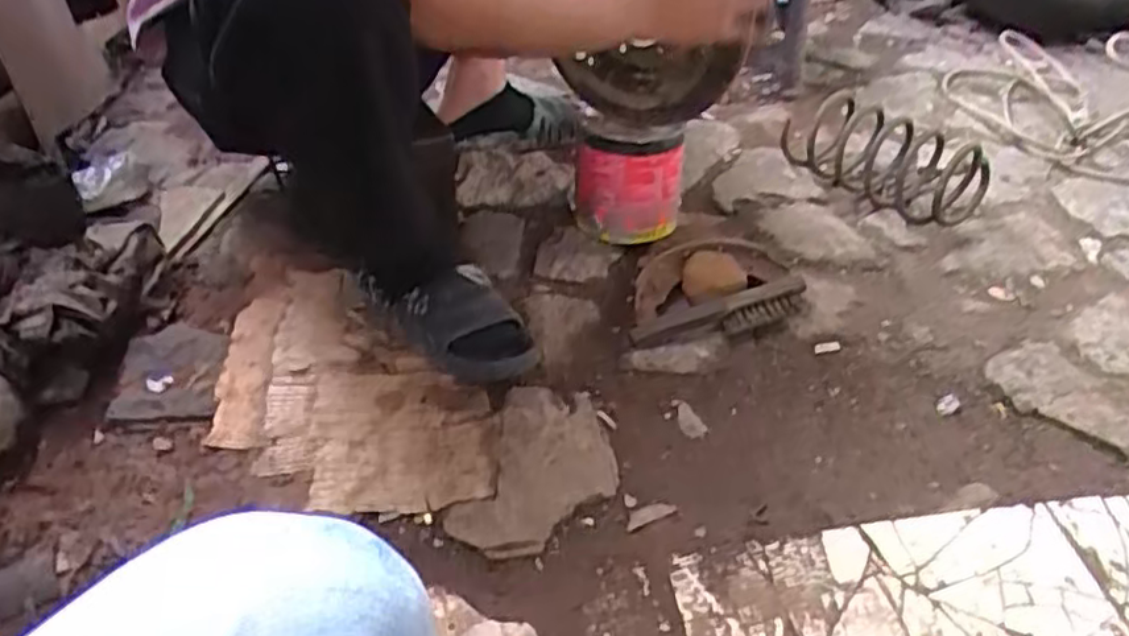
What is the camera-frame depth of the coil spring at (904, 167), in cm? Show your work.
Opposite edges: (785, 120), (983, 201)
True size across the view ≈ 33.0 cm
Apparent size = √((983 − 785)² + (201 − 120)²) = 214 px
Focal length ≈ 850 px
Depth = focal length × true size / apparent size = 850 × 33.0 / 214 = 131.1 cm
